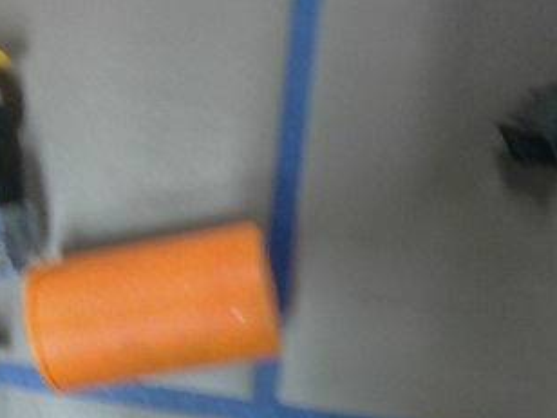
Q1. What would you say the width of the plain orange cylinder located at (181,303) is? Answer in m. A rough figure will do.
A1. around 0.04 m

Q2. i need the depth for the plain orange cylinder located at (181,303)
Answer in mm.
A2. around 278 mm

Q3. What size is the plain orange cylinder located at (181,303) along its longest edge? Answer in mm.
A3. around 84 mm

